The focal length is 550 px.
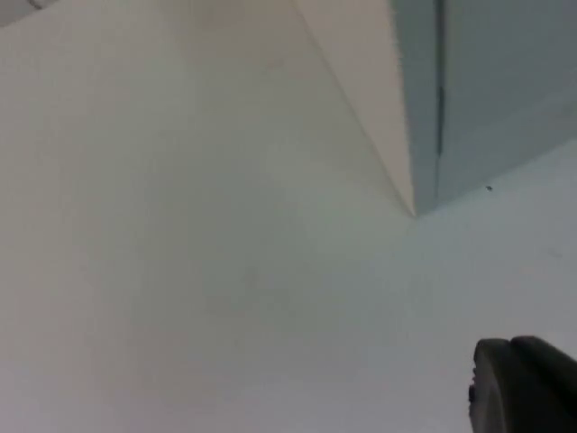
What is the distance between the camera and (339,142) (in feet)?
1.408

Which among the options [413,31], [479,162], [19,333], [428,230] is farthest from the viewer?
[19,333]

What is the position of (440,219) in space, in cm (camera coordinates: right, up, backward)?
(10.6, 0.5, -39.7)

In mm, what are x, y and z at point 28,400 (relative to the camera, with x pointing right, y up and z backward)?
(-204, -134, -431)

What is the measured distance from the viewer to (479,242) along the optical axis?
0.388m

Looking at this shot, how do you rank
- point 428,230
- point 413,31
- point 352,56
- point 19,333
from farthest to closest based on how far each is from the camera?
point 19,333 > point 428,230 > point 352,56 > point 413,31

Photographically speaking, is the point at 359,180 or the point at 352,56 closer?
the point at 352,56

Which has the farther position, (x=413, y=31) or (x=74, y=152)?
(x=74, y=152)

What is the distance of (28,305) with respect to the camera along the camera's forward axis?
1.488 ft

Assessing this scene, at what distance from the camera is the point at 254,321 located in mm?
408

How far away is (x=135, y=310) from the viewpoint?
432 mm

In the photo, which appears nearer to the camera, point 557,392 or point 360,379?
point 557,392

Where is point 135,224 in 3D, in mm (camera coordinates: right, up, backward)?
(-127, 2, -451)

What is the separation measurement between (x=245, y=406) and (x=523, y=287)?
20.8 cm

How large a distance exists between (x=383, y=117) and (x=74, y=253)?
0.293 metres

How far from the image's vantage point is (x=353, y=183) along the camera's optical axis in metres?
0.418

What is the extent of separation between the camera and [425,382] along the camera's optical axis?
1.222 ft

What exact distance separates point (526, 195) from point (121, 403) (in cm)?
32.9

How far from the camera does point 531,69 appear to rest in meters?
0.251

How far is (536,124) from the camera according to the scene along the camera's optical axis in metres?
0.328

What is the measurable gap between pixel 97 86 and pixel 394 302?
1.050 ft

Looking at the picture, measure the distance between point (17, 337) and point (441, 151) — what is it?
1.181 feet

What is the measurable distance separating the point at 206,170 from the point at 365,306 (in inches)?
6.66
